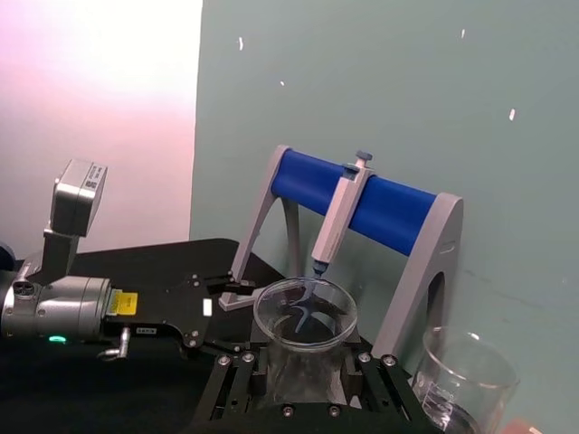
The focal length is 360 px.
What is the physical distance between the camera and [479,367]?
38.2 centimetres

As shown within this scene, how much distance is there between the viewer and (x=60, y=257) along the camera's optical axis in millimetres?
262

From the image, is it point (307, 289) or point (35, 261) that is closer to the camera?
point (307, 289)

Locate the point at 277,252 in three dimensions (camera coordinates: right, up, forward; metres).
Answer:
(-0.021, -0.074, 0.745)

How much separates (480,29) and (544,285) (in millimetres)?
284

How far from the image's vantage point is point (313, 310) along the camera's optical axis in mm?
168

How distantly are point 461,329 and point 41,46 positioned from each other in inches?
38.42

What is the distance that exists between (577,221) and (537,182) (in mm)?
50

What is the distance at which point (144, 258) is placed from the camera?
27.55 inches

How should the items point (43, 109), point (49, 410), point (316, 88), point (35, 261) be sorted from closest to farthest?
point (35, 261)
point (49, 410)
point (316, 88)
point (43, 109)

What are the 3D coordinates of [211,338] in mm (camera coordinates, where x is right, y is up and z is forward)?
(-73, -116, 340)

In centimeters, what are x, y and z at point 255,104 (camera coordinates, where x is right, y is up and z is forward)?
(-6.8, 24.2, 76.2)

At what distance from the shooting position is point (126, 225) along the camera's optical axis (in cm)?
100.9

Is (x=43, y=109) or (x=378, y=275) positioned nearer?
(x=378, y=275)

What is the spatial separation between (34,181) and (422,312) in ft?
2.983

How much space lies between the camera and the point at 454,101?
1.379 ft

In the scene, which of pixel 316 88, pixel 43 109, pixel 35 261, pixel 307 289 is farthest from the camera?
pixel 43 109

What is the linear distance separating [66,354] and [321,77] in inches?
21.54

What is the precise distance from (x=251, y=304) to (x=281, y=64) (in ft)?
1.474

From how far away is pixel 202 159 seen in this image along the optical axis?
0.998 m

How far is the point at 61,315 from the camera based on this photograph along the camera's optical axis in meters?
0.298

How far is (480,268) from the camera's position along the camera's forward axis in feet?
1.356
